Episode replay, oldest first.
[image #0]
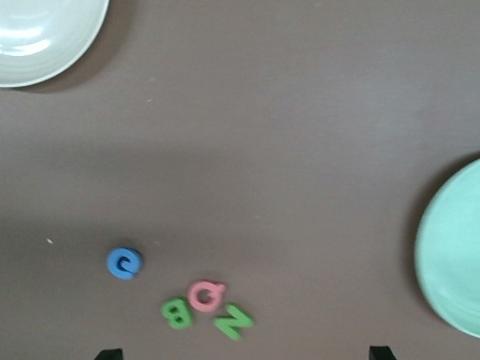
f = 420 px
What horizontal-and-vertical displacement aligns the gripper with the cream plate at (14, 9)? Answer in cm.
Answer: Left 22.4 centimeters, up 21.1 centimeters.
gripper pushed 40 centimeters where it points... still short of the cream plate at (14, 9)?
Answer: Nope.
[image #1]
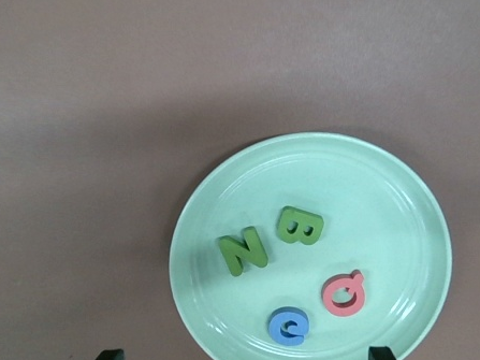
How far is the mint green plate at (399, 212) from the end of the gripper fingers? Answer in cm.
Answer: 17.8 centimeters.
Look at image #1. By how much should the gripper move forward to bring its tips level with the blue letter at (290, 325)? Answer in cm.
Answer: 15.2 centimeters.
